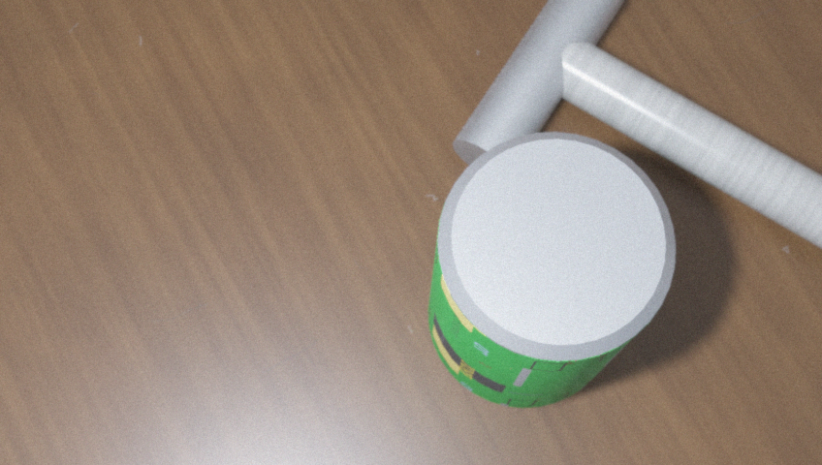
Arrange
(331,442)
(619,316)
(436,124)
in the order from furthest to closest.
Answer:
(436,124) → (331,442) → (619,316)

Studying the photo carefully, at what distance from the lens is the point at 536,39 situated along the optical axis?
468 mm

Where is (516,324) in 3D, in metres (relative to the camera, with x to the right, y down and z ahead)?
(0.032, 0.028, 0.347)

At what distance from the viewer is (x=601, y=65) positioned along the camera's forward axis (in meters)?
0.464

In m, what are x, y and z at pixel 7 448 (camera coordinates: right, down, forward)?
(-0.155, 0.083, 0.442)

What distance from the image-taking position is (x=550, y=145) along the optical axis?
1.193ft

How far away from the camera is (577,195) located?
35.9 centimetres

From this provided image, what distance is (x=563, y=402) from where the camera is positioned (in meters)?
0.451

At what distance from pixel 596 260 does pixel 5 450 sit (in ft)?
0.794

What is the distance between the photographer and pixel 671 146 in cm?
46.1

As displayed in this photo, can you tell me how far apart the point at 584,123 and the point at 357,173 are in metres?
0.098

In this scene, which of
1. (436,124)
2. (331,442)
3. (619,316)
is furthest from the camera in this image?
(436,124)

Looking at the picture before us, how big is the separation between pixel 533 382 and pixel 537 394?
0.027 metres

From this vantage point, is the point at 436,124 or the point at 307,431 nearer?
the point at 307,431

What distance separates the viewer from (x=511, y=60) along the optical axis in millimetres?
470

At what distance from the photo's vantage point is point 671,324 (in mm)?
460

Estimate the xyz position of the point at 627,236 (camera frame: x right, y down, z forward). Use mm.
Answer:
(67, 1, 355)

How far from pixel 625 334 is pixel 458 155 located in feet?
0.483

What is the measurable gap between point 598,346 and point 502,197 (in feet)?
0.178

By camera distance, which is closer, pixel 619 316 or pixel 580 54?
pixel 619 316

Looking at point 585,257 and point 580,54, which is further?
point 580,54

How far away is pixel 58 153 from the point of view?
47.7 cm

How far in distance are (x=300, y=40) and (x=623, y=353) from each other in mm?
189
